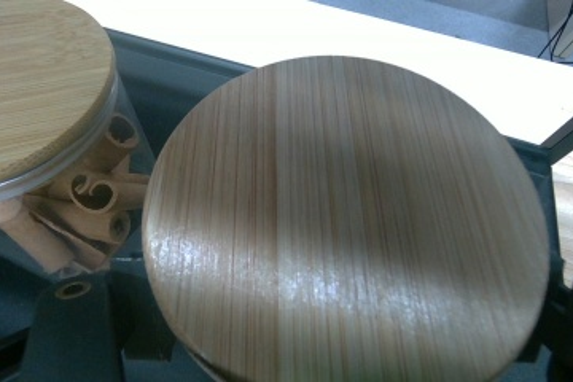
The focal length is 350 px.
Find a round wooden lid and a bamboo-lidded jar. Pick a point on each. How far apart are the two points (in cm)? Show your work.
Round wooden lid: pixel (347, 236), depth ≈ 5.2 cm
Bamboo-lidded jar: pixel (51, 158), depth ≈ 8.0 cm
Offset across the image ≈ 6.5 cm
Depth offset = 8.0 - 5.2 = 2.8 cm
Distance = √(offset across the image² + depth offset²) = √(6.5² + 2.8²) = 7.1 cm
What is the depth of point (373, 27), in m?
0.27
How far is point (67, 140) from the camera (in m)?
0.08
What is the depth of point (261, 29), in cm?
25.9
